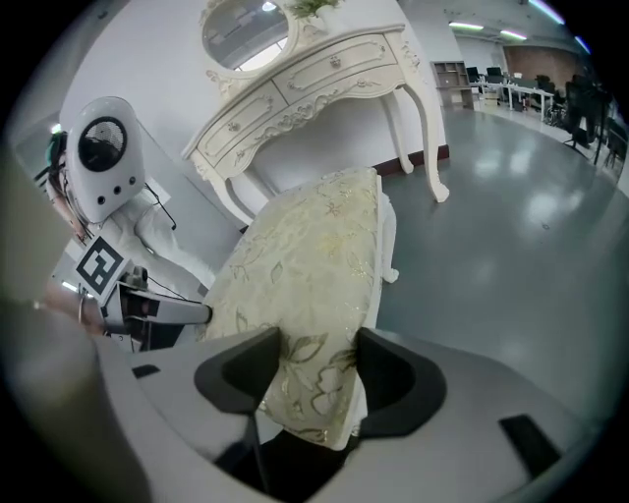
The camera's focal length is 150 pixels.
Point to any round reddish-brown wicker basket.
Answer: The camera can't see the round reddish-brown wicker basket from here.
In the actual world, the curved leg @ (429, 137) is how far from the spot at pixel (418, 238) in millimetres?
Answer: roughly 403 mm
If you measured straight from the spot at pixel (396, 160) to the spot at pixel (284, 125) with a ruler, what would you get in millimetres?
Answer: They're about 783 mm apart.
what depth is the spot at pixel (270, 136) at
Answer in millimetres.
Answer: 430 mm from the camera.
